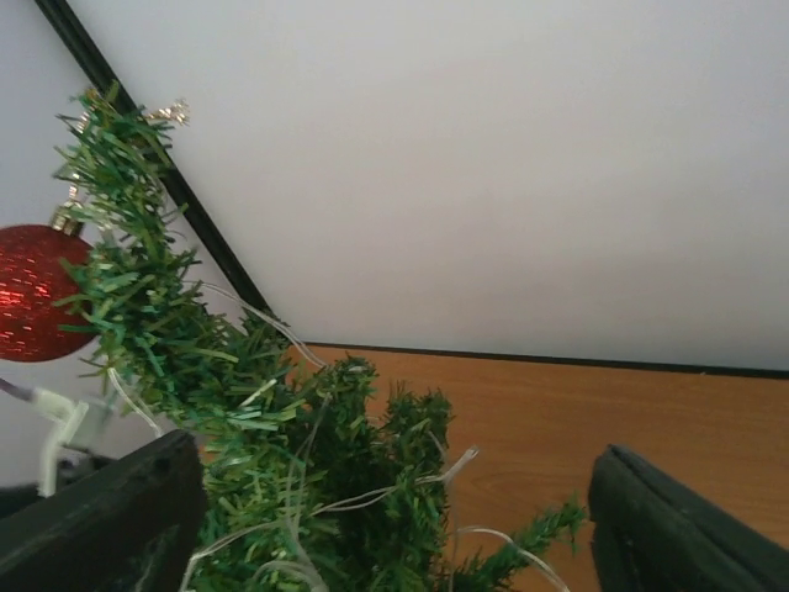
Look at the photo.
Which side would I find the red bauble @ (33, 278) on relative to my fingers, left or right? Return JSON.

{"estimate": "left"}

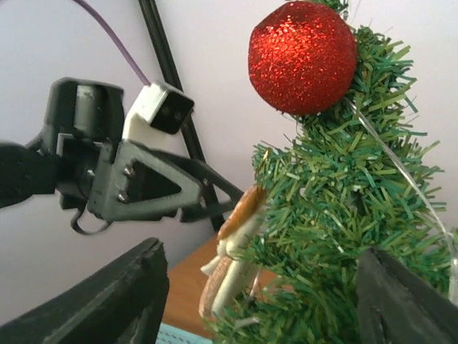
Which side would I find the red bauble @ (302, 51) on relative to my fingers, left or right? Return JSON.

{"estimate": "right"}

